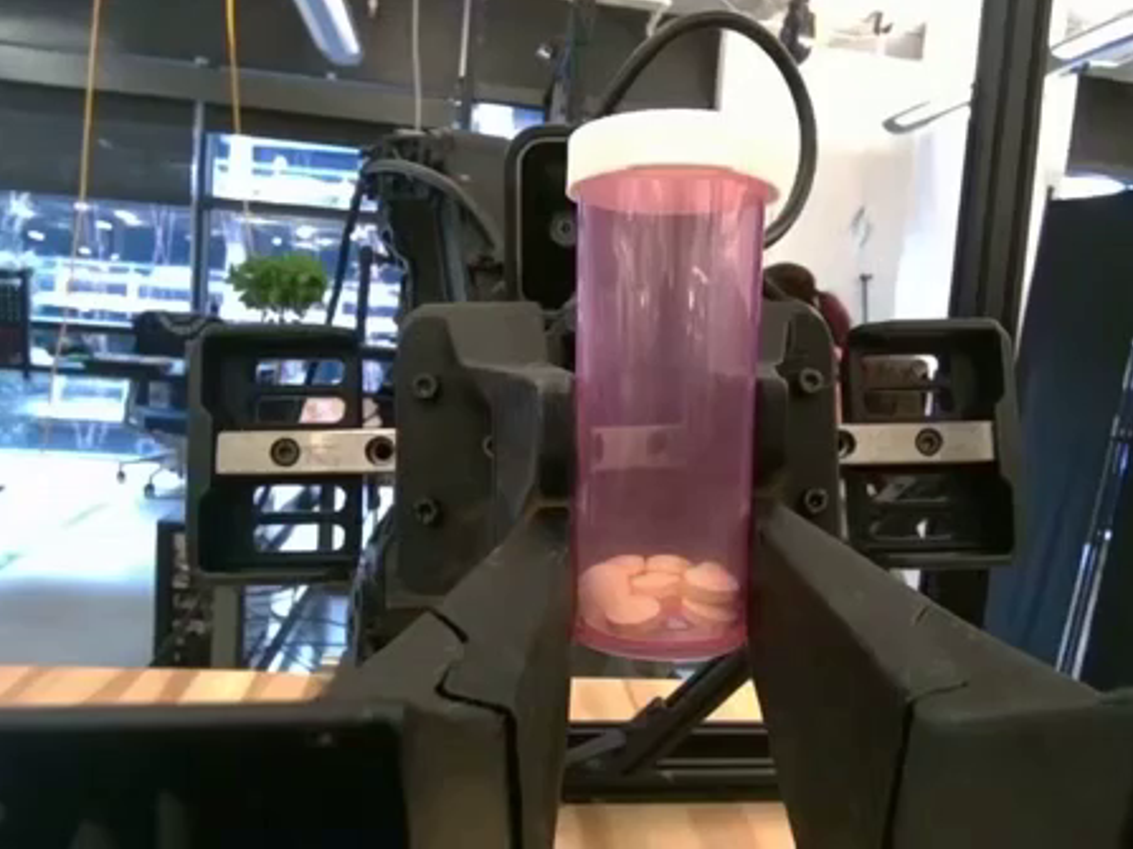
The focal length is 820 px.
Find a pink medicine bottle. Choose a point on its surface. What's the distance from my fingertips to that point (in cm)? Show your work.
Where the fingertips would meet: at (650, 544), depth ≈ 11.0 cm
Pink medicine bottle: at (670, 181), depth ≈ 9.2 cm
Ahead = object depth - fingertip depth = 9.2 - 11.0 = -1.8 cm
Right of the fingertips ≈ 0.1 cm
Down from the fingertips ≈ -4.4 cm
Straight-line distance = √(ahead² + right² + down²) = √((-1.8)² + 0.1² + (-4.4)²) = 4.8 cm
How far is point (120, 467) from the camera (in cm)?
396.0
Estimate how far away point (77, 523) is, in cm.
358.6
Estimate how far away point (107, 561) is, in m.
3.19
